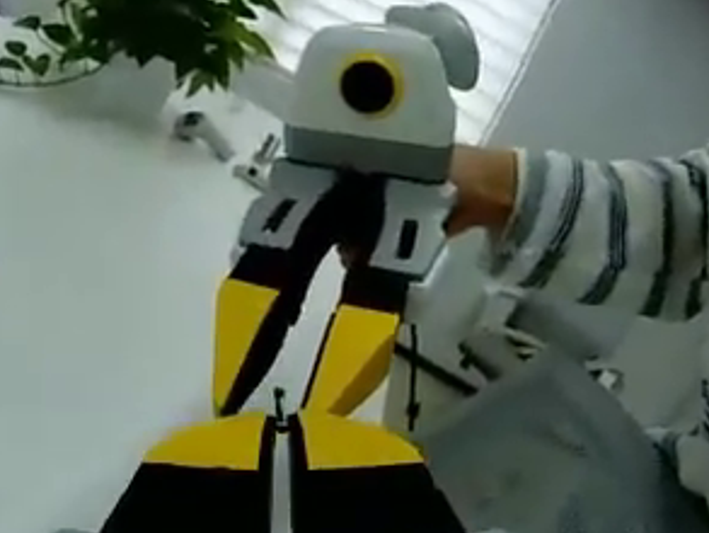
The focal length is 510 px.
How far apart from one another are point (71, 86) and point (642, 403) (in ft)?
9.327

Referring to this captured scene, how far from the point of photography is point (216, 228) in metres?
0.616

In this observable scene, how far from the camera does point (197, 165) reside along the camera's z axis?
31.74 inches

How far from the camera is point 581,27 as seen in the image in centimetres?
215.5

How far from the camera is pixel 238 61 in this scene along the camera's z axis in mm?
923

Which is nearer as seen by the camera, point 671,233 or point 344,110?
point 344,110

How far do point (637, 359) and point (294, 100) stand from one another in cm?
269.4

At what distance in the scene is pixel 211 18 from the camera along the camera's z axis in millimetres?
735

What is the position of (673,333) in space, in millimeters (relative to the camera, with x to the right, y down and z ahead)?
(1676, 402, 2305)

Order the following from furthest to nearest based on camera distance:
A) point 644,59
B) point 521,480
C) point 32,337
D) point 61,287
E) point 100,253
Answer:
1. point 644,59
2. point 100,253
3. point 61,287
4. point 521,480
5. point 32,337

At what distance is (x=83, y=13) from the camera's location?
2.169ft

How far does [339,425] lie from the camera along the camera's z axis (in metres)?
0.108

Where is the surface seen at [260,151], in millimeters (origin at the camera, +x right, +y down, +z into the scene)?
(-198, -243, 1057)

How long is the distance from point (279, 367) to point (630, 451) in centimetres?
28.2

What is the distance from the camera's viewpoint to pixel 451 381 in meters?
2.447

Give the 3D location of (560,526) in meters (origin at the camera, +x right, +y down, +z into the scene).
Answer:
(0.122, 0.152, 0.254)

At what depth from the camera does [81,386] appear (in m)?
0.270

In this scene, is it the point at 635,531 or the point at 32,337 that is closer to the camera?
the point at 635,531

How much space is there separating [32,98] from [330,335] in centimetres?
71.7

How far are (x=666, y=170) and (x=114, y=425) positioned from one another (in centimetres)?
38.7

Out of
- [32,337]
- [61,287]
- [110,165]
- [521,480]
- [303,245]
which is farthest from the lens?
[110,165]

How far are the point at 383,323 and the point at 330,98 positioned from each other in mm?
99

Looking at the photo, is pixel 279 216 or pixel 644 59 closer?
pixel 279 216
